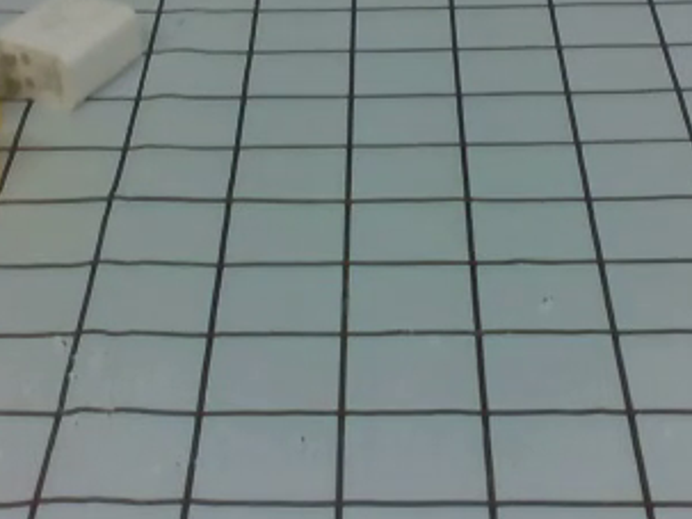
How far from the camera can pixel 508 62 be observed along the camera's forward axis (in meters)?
0.646

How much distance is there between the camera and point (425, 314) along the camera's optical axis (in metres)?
0.506

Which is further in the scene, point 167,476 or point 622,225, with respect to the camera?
point 622,225

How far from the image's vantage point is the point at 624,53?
2.127 ft

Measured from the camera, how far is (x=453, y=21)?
679mm

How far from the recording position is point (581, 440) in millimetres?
454

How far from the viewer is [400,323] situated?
0.502 meters

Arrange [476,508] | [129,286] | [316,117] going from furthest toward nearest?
[316,117]
[129,286]
[476,508]

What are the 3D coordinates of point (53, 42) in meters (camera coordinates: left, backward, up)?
(0.131, -0.623, 0.097)

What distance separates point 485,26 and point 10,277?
10.65 inches

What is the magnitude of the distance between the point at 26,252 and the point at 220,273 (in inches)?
3.13

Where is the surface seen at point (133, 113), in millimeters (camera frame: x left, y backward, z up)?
(95, -619, 65)

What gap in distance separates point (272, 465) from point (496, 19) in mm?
309

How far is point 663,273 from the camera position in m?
0.522

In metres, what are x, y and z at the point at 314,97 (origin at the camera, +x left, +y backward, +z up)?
(0.015, -0.628, 0.074)

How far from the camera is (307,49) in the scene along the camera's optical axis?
0.662 m

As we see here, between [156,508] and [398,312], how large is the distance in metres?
0.122

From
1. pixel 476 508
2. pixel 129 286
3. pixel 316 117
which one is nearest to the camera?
pixel 476 508

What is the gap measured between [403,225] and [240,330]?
0.086 m

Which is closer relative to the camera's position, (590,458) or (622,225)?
(590,458)

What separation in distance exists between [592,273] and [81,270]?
0.641 feet

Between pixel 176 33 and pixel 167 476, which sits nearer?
pixel 167 476

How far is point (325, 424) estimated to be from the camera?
1.517 feet
